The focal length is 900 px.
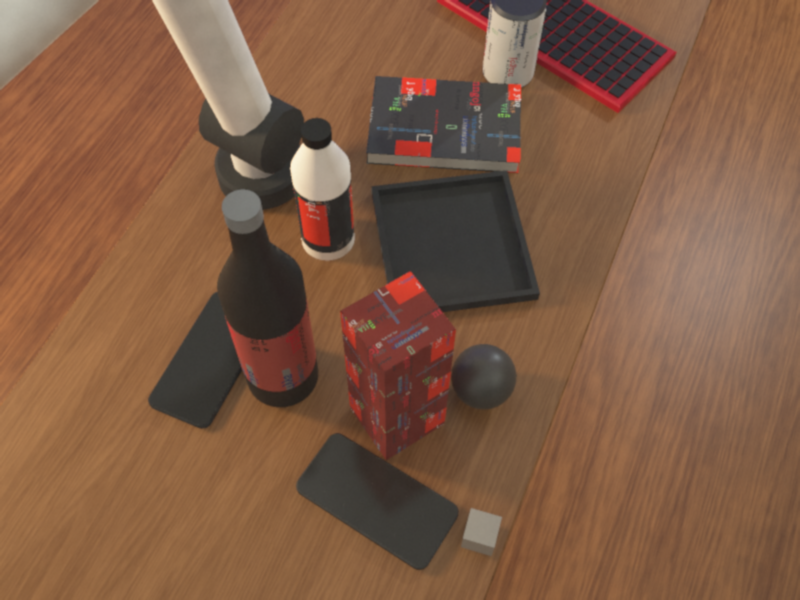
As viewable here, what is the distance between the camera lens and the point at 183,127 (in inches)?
78.02

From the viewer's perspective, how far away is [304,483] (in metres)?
0.89

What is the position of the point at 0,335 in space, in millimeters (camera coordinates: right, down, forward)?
(-760, 68, 1719)

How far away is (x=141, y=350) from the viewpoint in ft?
3.18

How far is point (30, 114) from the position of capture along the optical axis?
6.555 feet

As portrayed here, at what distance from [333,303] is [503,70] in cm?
37.8

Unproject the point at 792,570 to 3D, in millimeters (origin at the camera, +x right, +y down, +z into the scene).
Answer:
(653, 450, 1505)

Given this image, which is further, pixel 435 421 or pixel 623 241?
pixel 623 241

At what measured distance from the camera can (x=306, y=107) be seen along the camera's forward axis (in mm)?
1146

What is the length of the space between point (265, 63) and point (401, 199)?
28.5 centimetres

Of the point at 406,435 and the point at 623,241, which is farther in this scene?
the point at 623,241

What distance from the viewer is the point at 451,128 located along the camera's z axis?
43.42 inches

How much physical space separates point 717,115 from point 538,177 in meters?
1.09

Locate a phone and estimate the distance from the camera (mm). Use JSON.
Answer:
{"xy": [378, 500], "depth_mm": 880}

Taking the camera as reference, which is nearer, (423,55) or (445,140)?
(445,140)

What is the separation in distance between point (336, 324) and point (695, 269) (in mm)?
1052

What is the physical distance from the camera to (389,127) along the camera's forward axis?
1103mm

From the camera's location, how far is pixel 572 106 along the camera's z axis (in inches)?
45.25
